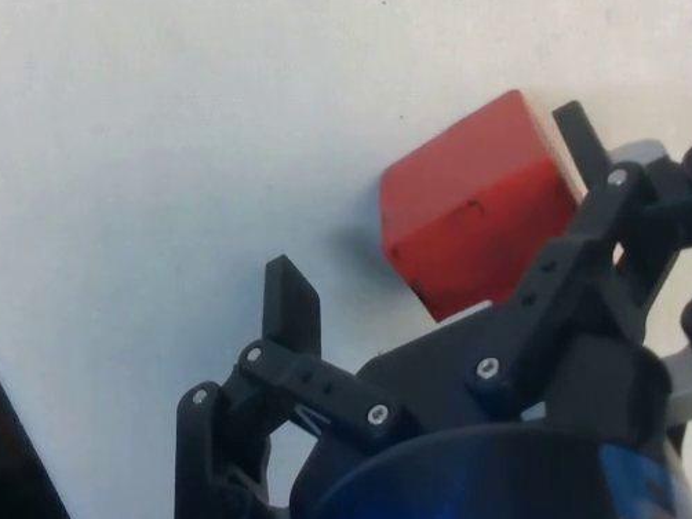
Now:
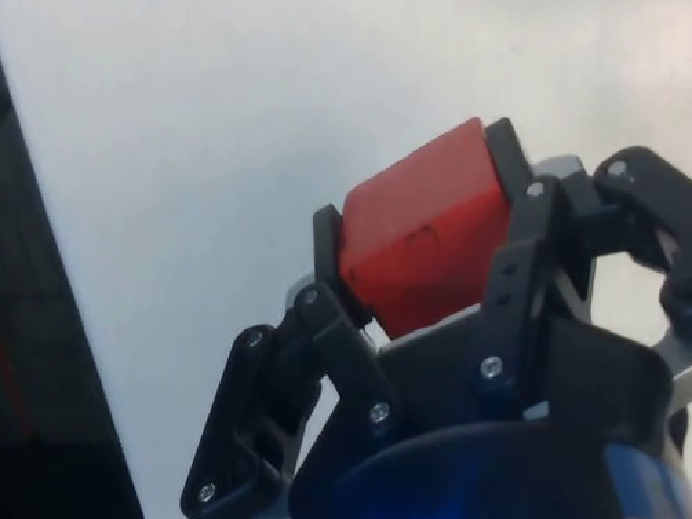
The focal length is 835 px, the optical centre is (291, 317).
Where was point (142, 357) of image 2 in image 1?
[107, 460]
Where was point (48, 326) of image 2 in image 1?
hidden
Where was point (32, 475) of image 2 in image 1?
[28, 503]
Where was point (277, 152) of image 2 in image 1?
[262, 184]
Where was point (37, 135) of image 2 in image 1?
out of view
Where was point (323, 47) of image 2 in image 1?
[316, 29]
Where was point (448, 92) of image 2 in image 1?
[509, 79]
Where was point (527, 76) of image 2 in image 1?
[628, 45]
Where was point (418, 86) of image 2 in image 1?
[462, 73]
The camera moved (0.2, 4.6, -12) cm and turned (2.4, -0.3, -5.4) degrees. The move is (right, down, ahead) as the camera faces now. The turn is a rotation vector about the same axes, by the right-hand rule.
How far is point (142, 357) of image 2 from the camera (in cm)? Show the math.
Same point in image 1: (107, 460)
Lens distortion: small
With the camera's turn undone = (107, 460) rotated by (-2.4, 0.3, 5.4) degrees = (96, 478)
Disparity in y = 478 - 357 = 121 px
Pixels from centre = 478 - 317 = 161 px
Depth = (focal length * move down - pixels from centre * move ahead) / disparity = (835 * 4.6 - 161 * (-12)) / 121 = (3841 - (-1932)) / 121 = 5773 / 121 = 47.7 cm
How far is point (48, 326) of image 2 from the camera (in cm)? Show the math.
Same point in image 1: hidden, so can't triangulate
Estimated depth: about 146.2 cm
